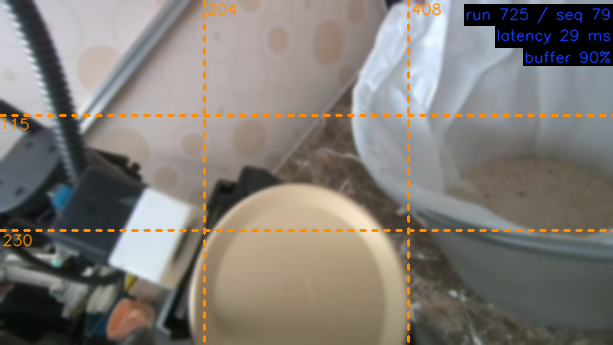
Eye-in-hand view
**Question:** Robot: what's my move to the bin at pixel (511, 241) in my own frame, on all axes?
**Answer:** Right by 11.0cm / up by 1.3cm / forward by 3.8cm.

